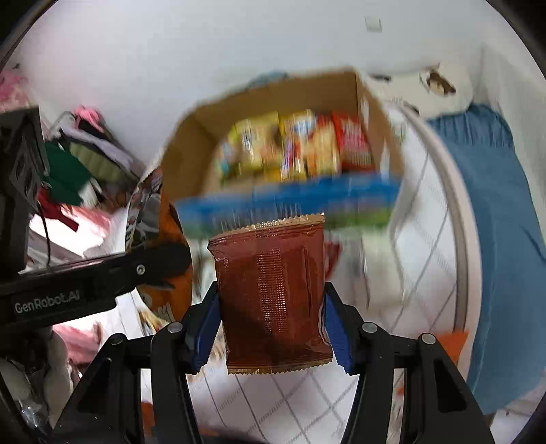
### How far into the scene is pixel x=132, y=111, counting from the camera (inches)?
roughly 40.1 in

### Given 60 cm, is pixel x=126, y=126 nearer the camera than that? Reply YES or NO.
NO

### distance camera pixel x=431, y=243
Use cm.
roughly 21.1 cm

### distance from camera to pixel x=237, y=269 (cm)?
roughly 10.5 cm

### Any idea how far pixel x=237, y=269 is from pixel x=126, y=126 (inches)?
roughly 66.6 in

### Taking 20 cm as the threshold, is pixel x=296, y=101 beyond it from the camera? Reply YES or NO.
YES

